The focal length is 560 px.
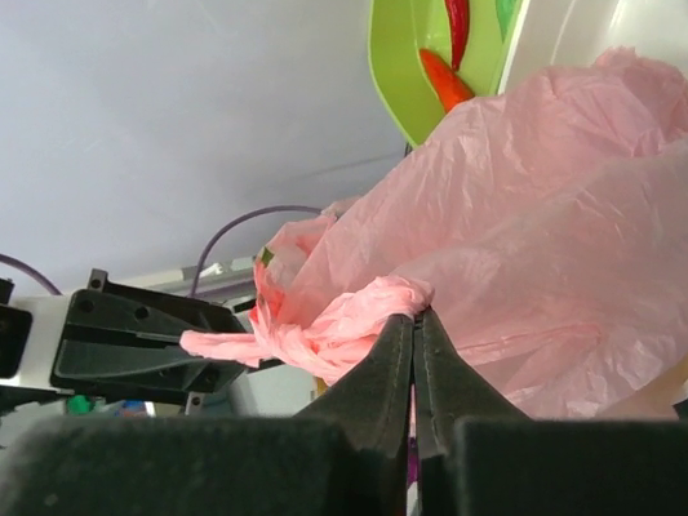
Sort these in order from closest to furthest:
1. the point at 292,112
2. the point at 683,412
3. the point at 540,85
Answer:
the point at 540,85 → the point at 683,412 → the point at 292,112

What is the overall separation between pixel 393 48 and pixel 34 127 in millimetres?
424

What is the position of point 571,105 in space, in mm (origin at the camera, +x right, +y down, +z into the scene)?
(126, -85, 295)

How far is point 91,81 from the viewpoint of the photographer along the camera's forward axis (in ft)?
2.13

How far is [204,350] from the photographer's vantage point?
341mm

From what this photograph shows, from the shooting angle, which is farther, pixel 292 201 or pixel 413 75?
pixel 292 201

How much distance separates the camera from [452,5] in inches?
24.22

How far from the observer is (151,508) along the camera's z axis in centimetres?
3.3

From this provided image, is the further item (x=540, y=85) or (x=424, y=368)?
(x=540, y=85)

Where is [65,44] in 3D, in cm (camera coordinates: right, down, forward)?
(-28.4, -22.1, 61.3)

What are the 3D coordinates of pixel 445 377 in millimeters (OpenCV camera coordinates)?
(18, 20, 95)

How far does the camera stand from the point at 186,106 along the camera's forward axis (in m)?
0.70

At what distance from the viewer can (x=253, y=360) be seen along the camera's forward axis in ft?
1.09

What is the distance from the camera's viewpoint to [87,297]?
0.36 m

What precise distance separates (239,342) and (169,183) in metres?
0.49

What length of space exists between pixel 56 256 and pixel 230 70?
1.148 ft

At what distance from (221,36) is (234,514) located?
2.255 ft

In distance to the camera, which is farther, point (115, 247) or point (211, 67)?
point (115, 247)

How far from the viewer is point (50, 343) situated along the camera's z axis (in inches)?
14.01

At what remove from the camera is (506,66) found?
1.470ft

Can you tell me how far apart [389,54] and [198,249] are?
1.316ft

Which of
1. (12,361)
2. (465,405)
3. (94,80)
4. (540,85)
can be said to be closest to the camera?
(465,405)

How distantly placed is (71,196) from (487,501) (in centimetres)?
79.6
